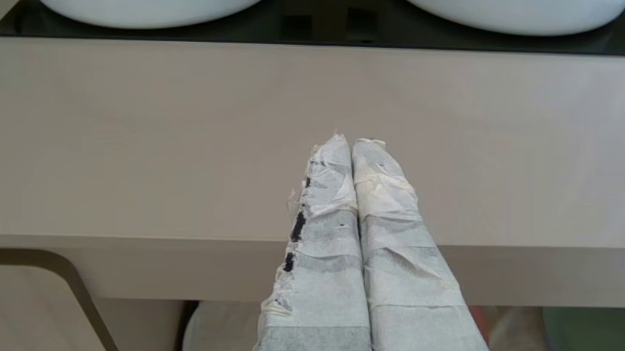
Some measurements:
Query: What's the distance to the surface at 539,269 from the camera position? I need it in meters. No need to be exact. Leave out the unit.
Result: 0.37
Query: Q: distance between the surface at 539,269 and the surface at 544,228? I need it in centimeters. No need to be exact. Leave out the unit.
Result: 3
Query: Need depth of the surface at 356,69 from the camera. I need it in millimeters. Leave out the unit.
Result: 518
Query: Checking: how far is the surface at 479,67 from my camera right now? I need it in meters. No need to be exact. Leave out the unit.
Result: 0.53
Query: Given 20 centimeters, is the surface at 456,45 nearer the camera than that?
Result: no
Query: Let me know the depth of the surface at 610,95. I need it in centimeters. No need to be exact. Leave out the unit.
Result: 50
